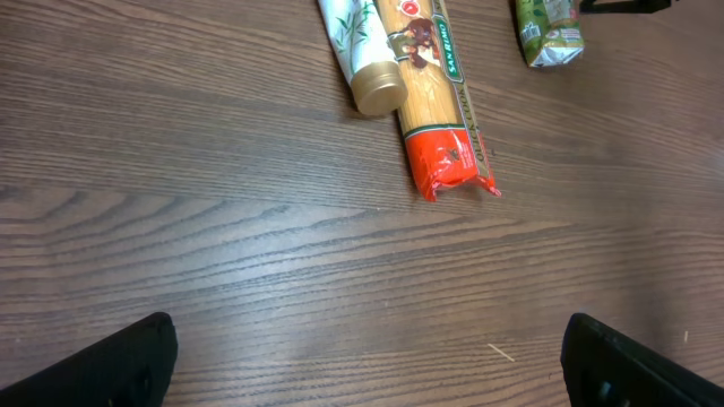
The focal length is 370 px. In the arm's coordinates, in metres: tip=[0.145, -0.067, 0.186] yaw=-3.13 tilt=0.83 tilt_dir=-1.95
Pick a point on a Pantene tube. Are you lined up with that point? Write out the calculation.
Pantene tube: pixel (355, 29)
Where the gripper would land if lowered vertically: (257, 320)
Error right in the image ~ 0.059 m
Error up in the image ~ 0.252 m
Image right, in the arm's axes = (cos(yaw), sin(yaw)) = (cos(-3.13), sin(-3.13)) = (-1.000, -0.012)
Image up, in the arm's axes = (-sin(yaw), cos(yaw)) = (0.012, -1.000)
Move = error right * image right + error up * image up = 0.059 * (-1.000, -0.012) + 0.252 * (0.012, -1.000) = (-0.056, -0.253) m
Goal = tip + move = (0.145, -0.067) + (-0.056, -0.253) = (0.089, -0.320) m
Length of the move = sqrt((-0.056)**2 + (-0.253)**2) = 0.259 m
Lined up (within 0.02 m)? 0.259 >= 0.02, so no
